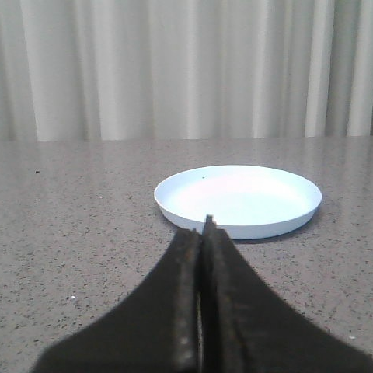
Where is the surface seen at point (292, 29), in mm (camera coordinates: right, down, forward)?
(202, -301, 715)

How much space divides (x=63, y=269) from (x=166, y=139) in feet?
1.565

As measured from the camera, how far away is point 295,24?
2.327ft

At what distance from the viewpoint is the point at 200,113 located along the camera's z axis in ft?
2.469

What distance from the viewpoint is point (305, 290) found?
0.933 ft

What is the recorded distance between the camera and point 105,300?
284 millimetres

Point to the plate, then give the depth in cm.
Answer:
(238, 199), 45.5 cm

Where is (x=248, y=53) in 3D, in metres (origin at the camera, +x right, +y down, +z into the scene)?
(0.121, -0.258, 0.724)

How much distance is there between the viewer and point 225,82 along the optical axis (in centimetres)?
74.8

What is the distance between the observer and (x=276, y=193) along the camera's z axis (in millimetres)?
468

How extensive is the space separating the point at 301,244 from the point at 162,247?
0.127 meters

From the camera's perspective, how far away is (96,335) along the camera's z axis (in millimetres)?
64

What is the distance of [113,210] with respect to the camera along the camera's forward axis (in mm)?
438

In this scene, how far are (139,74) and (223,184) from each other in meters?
0.355

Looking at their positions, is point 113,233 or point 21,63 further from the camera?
point 21,63

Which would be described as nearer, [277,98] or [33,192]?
[33,192]

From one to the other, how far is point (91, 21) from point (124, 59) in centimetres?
8.9

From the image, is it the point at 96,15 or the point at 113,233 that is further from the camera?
the point at 96,15
